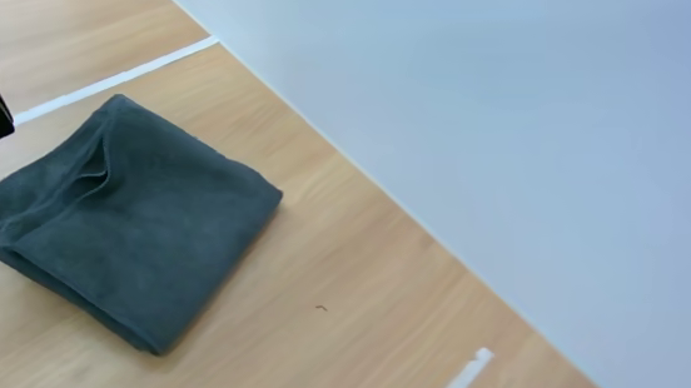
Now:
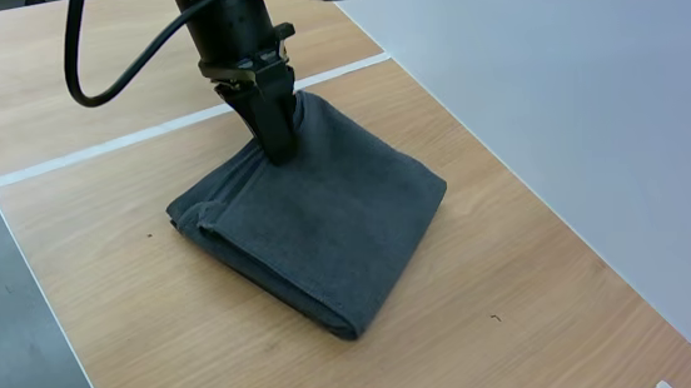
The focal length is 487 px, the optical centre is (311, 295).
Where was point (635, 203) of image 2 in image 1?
[446, 180]
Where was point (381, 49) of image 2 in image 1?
[207, 33]
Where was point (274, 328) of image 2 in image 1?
[85, 351]
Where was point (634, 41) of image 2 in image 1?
[414, 25]
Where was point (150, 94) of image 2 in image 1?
out of view
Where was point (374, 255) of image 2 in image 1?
[191, 261]
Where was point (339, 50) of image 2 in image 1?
[161, 38]
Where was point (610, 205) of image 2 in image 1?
[427, 184]
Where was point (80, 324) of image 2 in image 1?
out of view
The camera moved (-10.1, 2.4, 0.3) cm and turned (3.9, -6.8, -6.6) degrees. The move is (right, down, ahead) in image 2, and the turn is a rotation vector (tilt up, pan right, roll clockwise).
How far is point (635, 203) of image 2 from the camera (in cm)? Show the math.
Same point in image 1: (446, 180)
Lens distortion: small
Without the rotation = (446, 180) rotated by (-3.9, 6.8, 6.6) degrees = (519, 230)
Disparity in x = 519 - 635 = -116 px
Pixels from centre = 519 - 311 = 208 px
Depth = (focal length * move right - pixels from centre * move ahead) / disparity = (487 * (-10.1) - 208 * 0.3) / (-116) = (-4918.7 - 62.4) / (-116) = -4981.1 / (-116) = 42.9 cm
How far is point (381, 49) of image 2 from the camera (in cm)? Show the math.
Same point in image 1: (207, 33)
Lens distortion: small
Without the rotation = (207, 33) rotated by (-3.9, 6.8, 6.6) degrees = (296, 71)
Disparity in x = 296 - 381 = -85 px
Pixels from centre = 296 - 311 = -15 px
Depth = (focal length * move right - pixels from centre * move ahead) / disparity = (487 * (-10.1) - (-15) * 0.3) / (-85) = (-4918.7 - (-4.5)) / (-85) = -4914.2 / (-85) = 57.8 cm
